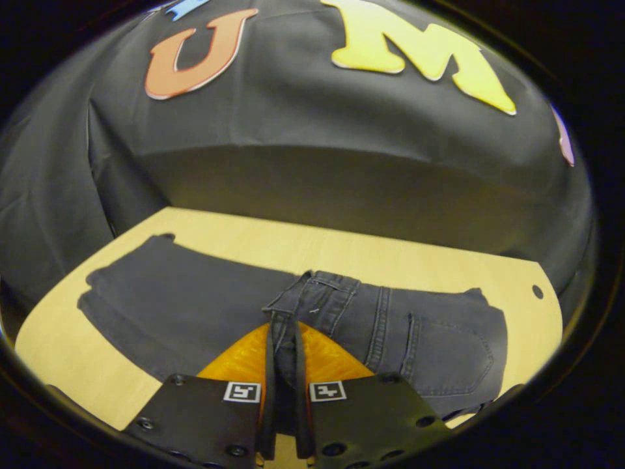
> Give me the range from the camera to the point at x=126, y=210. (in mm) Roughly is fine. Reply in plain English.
That's 537 millimeters.
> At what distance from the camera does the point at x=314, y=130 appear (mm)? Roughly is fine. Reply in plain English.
Its depth is about 342 millimeters.
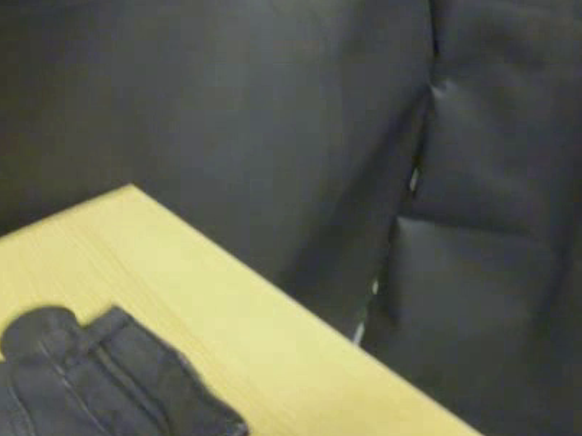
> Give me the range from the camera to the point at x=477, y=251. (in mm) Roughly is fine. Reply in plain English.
That's 549 millimeters.
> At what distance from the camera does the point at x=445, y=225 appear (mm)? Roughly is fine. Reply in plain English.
Its depth is about 564 millimeters.
